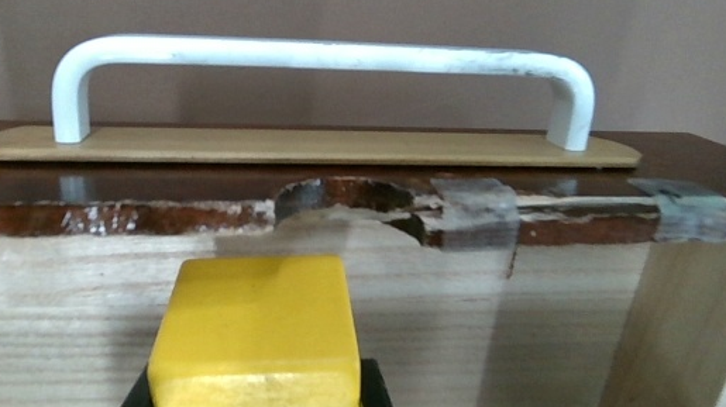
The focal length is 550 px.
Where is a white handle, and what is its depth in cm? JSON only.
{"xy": [140, 49], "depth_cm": 15.0}
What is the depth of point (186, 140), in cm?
16.6
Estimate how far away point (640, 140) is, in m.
0.21
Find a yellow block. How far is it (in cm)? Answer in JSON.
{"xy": [255, 359], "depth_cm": 12.7}
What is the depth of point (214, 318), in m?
0.14
